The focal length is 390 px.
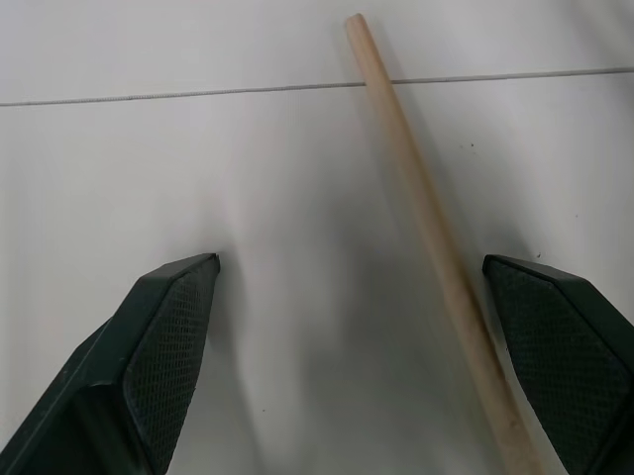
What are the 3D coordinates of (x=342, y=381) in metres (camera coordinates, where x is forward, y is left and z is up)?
(0.092, -0.006, -0.034)

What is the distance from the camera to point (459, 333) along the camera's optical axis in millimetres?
95

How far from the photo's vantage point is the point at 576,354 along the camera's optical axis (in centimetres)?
6.6

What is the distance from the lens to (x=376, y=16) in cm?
13.7

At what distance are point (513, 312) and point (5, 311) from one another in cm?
12.2

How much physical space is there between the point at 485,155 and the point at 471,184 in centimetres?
1.2

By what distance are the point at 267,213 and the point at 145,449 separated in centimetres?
6.4

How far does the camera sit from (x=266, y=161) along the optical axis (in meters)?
0.116

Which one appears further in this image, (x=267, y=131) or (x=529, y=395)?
(x=267, y=131)

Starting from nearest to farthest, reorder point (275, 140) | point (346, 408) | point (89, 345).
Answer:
point (89, 345)
point (346, 408)
point (275, 140)

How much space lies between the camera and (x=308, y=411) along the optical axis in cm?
9.0

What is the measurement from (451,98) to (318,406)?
0.101 meters

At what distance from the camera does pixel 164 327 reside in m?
0.068

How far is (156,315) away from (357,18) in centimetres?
11.7

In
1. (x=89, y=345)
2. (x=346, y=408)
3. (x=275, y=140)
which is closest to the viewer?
(x=89, y=345)

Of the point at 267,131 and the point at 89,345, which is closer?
the point at 89,345

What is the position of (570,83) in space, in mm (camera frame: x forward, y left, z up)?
(131, -85, 53)

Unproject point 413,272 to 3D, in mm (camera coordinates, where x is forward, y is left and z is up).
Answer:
(102, -25, -9)

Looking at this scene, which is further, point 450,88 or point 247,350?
point 450,88

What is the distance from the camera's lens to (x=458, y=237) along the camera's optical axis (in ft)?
0.350

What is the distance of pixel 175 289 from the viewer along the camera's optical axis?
74 millimetres

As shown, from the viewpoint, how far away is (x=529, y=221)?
0.109 m

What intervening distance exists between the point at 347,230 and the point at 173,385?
0.189 ft
